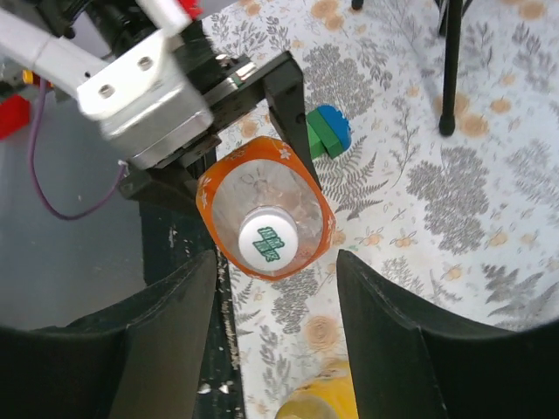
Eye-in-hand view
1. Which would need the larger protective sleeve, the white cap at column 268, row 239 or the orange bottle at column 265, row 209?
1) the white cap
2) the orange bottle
2) the orange bottle
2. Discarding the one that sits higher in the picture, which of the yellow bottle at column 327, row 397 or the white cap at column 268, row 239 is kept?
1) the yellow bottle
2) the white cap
1) the yellow bottle
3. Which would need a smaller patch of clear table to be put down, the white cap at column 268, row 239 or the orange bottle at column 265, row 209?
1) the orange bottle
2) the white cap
2) the white cap
